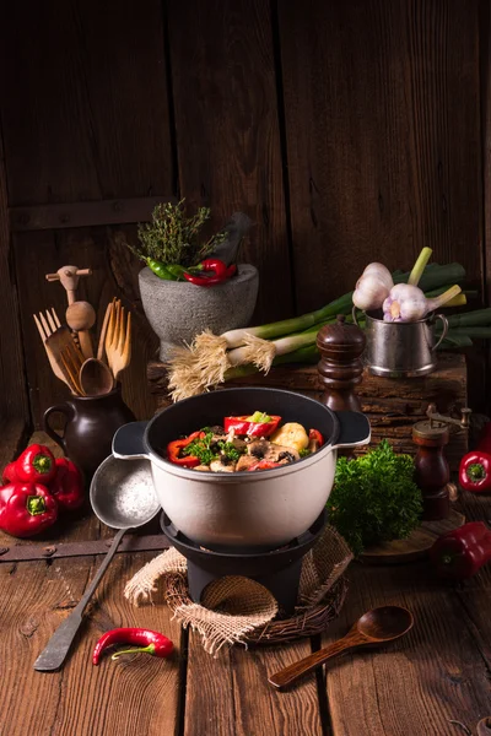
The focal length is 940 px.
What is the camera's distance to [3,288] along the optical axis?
3.28 m

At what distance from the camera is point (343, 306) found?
3.04 m

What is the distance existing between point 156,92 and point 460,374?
1354 millimetres

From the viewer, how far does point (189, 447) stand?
7.13 feet

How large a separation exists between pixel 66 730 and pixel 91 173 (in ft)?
6.25

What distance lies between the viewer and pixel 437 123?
313cm

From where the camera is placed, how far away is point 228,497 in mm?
1931

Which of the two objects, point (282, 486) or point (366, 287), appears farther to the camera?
point (366, 287)

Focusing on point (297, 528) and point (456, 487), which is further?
point (456, 487)

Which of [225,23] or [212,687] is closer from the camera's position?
[212,687]

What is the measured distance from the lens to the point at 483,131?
313cm

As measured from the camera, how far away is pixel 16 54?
304 centimetres

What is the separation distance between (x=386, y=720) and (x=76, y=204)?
2.01m

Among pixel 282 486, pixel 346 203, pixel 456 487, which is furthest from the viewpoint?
pixel 346 203

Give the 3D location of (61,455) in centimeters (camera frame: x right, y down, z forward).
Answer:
(-62, 30, 316)

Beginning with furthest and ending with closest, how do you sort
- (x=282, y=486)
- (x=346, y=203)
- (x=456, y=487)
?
(x=346, y=203)
(x=456, y=487)
(x=282, y=486)

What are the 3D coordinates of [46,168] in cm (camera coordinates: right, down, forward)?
(-67, -67, 315)

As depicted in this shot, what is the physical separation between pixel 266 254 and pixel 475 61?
932 millimetres

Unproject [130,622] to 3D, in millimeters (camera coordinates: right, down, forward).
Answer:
(-268, 595, 2189)

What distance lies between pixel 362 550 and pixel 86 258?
1.50 meters

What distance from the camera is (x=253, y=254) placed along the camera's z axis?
10.8ft

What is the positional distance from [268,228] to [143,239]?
445mm

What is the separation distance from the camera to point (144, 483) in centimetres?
258
